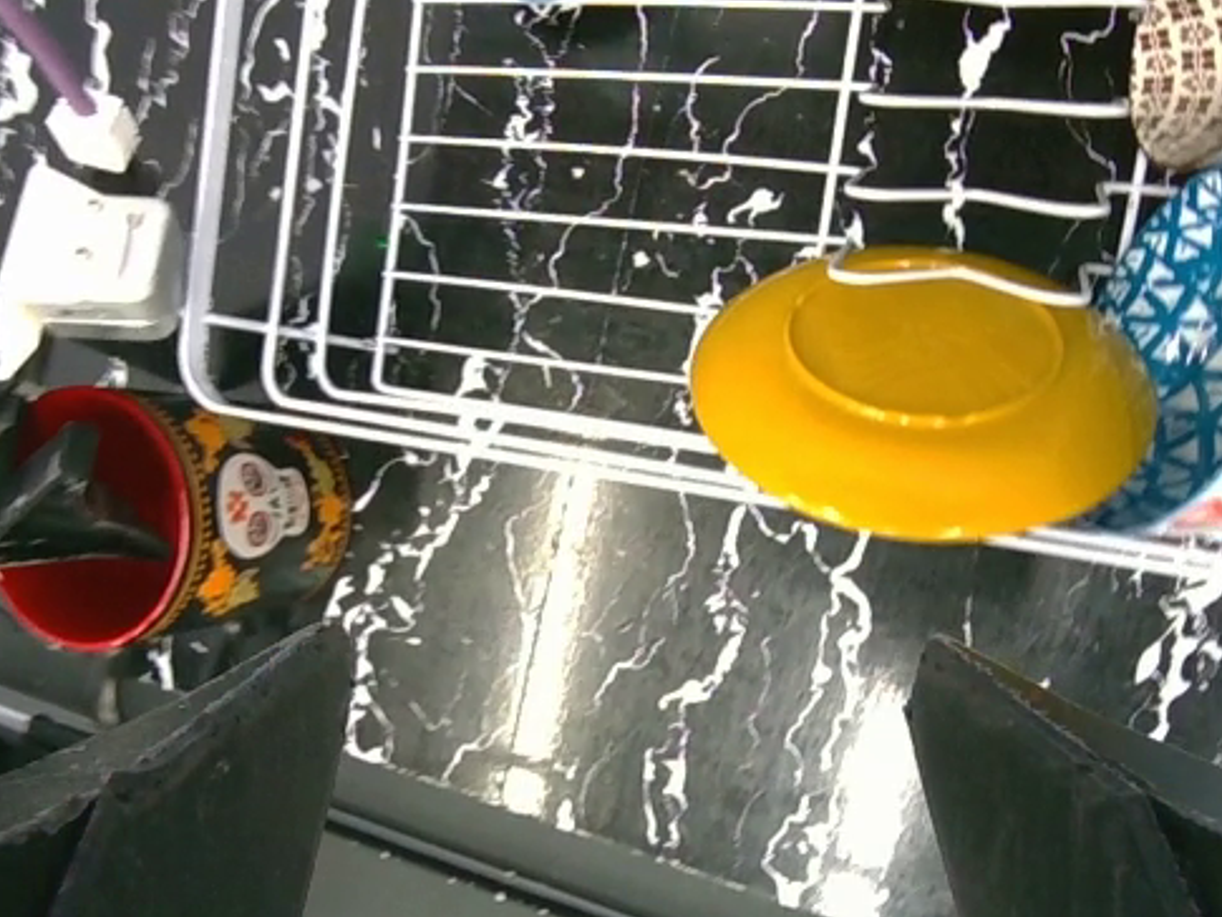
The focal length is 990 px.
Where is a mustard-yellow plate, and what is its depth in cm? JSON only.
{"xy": [933, 409], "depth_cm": 29.4}
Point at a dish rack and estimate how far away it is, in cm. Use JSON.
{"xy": [507, 389], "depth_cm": 44.9}
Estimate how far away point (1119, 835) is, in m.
0.09
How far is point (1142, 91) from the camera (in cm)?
33.3
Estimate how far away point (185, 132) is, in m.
0.49
